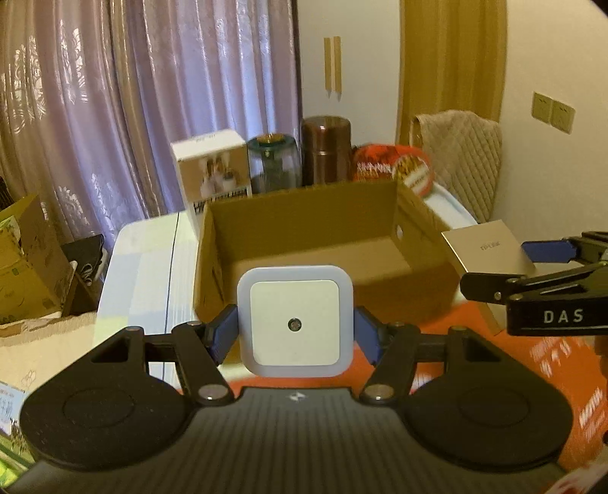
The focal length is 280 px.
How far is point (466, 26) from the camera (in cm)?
53.5
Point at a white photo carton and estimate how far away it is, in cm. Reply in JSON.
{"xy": [211, 167], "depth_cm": 47.9}
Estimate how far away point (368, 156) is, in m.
0.619
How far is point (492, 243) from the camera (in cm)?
19.2
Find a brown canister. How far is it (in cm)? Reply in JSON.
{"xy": [327, 150], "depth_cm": 55.8}
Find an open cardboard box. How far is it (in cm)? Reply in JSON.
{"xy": [304, 228], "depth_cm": 48.4}
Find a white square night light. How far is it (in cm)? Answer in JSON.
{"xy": [295, 323], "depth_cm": 13.7}
